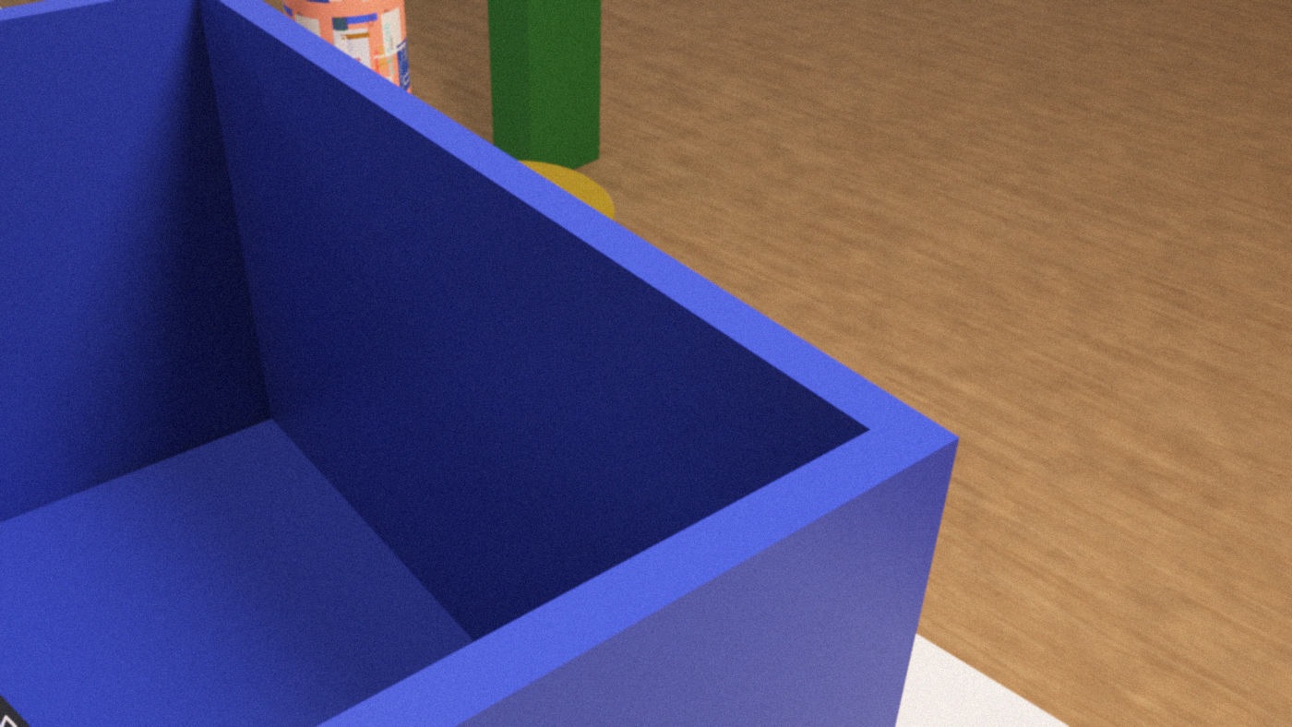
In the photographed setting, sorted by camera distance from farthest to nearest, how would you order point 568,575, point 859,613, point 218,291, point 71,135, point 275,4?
point 275,4, point 218,291, point 71,135, point 568,575, point 859,613

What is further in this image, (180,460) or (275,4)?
(275,4)

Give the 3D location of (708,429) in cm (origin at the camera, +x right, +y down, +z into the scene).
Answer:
(1.2, 1.3, 24.4)

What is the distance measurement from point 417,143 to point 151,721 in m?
0.188

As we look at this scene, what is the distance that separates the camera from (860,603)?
0.692ft

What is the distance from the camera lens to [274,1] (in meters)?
3.545

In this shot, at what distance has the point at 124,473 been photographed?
446 millimetres

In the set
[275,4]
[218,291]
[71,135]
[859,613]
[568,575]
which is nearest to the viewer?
[859,613]

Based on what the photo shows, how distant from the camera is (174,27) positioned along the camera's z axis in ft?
1.260

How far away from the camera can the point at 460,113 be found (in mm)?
2932

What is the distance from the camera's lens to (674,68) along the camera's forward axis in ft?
10.542

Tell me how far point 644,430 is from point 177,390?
0.247 meters

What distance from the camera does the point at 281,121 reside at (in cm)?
36.6

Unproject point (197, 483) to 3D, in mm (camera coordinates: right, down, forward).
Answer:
(-161, 43, 444)

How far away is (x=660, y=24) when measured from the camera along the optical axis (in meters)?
3.488

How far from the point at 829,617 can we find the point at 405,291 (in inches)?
6.83

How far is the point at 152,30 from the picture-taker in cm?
38.0

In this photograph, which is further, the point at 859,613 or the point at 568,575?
the point at 568,575

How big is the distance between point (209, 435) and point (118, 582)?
7.5 centimetres

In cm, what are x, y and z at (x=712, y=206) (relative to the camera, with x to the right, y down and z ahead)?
(13.9, -32.7, 258.2)

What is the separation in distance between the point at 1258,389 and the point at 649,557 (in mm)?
2171

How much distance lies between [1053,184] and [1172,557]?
118.9cm
